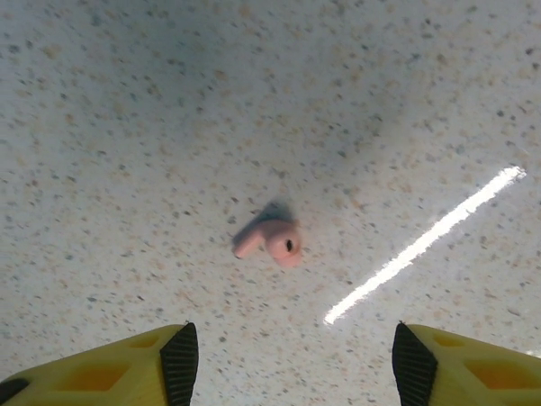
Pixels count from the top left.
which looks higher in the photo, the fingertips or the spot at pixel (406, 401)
The fingertips are higher in the photo.
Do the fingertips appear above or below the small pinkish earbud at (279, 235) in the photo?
The fingertips appear below the small pinkish earbud at (279, 235) in the photo.
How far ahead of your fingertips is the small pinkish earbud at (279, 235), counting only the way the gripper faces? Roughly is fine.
The small pinkish earbud at (279, 235): 7 cm.
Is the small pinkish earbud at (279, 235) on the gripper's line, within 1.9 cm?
yes
